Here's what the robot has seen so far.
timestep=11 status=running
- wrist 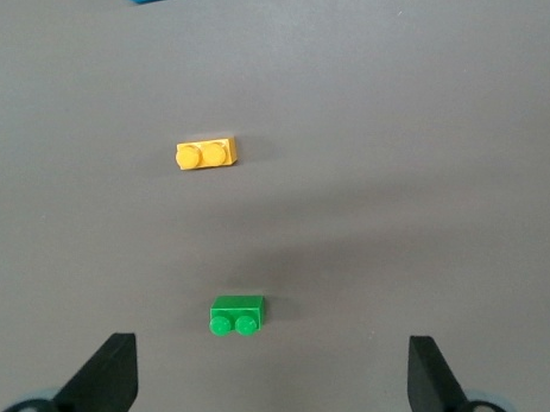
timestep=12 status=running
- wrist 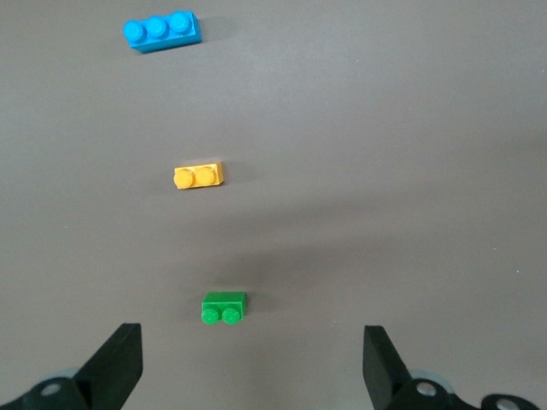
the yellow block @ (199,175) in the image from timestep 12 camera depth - 537 mm
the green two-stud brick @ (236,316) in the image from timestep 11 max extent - 68 mm
